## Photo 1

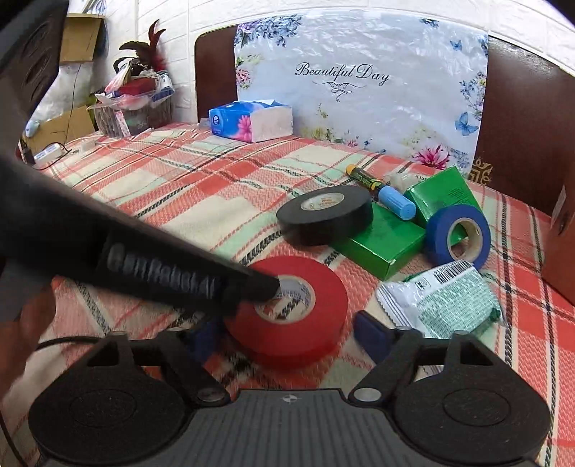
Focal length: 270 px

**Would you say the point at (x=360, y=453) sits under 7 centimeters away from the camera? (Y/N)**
Y

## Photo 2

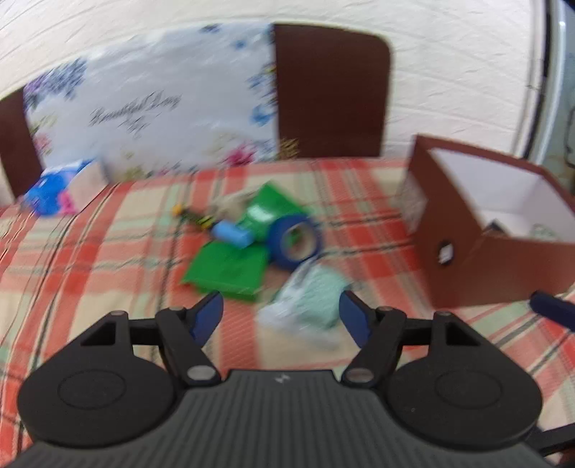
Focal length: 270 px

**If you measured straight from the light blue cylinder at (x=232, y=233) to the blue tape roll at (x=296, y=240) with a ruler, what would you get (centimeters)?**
6.6 centimeters

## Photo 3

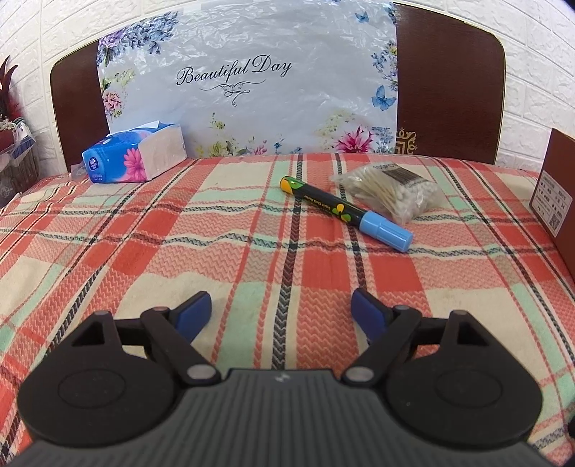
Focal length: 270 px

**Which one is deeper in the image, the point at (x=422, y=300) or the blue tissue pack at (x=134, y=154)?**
the blue tissue pack at (x=134, y=154)

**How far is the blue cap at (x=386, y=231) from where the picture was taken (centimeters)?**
19.3 centimeters

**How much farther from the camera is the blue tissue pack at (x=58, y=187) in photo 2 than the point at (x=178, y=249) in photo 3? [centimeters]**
11.6 centimeters

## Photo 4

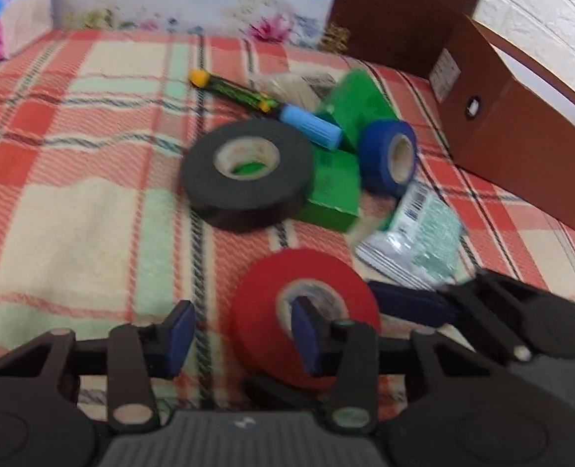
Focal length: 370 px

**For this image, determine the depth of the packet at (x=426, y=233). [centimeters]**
22.3 centimeters

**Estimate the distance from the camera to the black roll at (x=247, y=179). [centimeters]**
19.8 centimeters

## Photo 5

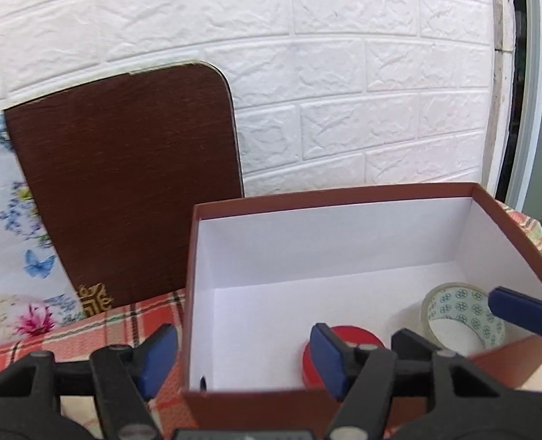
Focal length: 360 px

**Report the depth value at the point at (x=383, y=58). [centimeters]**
41.3 centimeters

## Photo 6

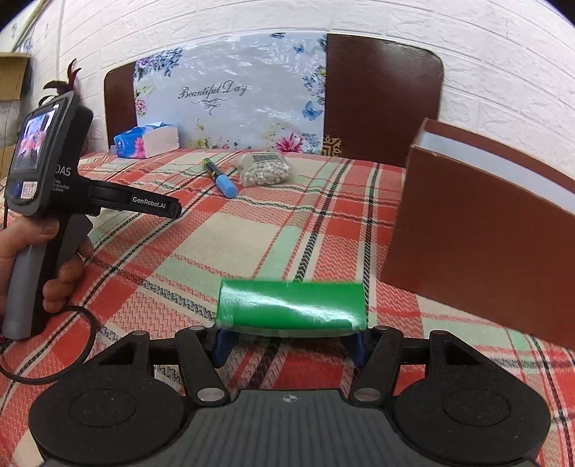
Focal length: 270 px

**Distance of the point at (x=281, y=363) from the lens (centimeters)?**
14.0 centimeters

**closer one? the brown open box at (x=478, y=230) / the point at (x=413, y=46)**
the brown open box at (x=478, y=230)

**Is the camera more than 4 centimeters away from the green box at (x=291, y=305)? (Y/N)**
Y

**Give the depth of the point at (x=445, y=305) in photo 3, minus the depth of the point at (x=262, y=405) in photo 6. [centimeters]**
9.0 centimeters

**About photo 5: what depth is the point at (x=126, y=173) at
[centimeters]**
32.3 centimeters

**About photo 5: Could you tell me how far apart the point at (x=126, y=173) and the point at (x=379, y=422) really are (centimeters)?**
31.9 centimeters

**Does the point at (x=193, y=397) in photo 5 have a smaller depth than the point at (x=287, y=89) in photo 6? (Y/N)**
Y

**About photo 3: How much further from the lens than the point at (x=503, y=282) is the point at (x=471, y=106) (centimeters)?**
16.4 centimeters

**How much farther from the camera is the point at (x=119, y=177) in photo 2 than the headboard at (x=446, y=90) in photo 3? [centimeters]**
12.7 centimeters

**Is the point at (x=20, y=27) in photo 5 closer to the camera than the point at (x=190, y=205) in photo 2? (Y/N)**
Y

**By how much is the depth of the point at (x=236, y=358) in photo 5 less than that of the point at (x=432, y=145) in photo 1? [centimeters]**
4.6 centimeters

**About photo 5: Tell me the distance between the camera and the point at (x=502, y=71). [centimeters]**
49.0 centimeters

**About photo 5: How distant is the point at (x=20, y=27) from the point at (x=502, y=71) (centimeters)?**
68.7 centimeters

